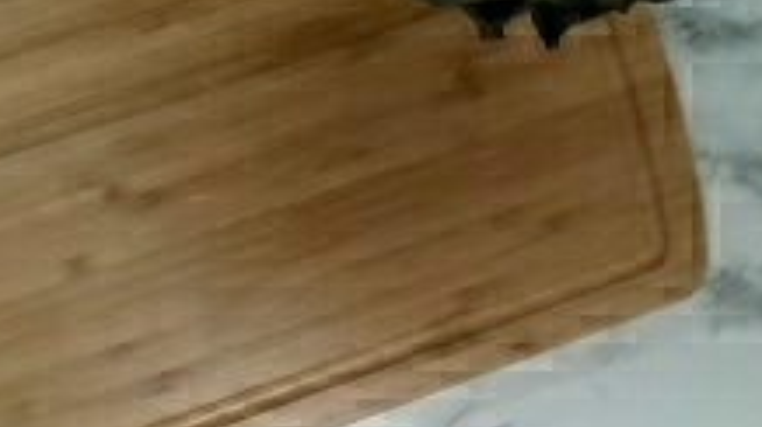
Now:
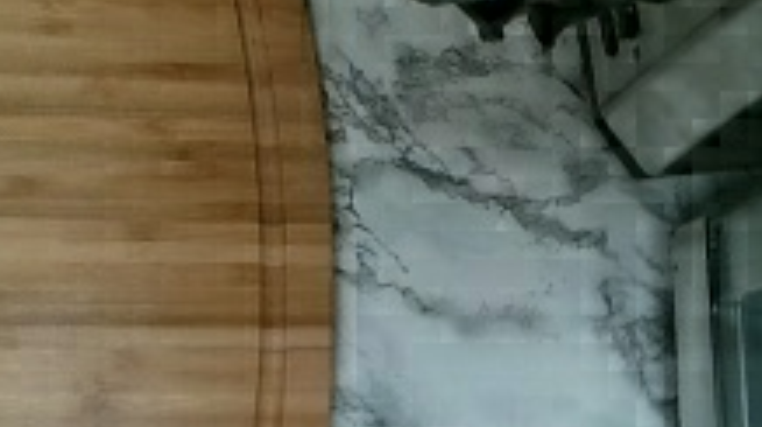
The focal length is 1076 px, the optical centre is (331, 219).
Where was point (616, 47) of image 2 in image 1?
out of view
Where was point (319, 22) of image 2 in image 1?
out of view
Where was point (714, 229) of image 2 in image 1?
out of view
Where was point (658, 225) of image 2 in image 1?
out of view
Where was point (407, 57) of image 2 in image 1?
out of view
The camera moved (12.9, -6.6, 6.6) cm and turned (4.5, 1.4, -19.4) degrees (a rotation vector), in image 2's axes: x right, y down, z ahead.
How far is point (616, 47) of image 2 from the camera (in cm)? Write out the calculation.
Same point in image 1: out of view, so can't triangulate
Estimated depth ≈ 37.4 cm
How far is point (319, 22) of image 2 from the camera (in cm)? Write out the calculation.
Same point in image 1: out of view, so can't triangulate
Estimated depth ≈ 41.7 cm
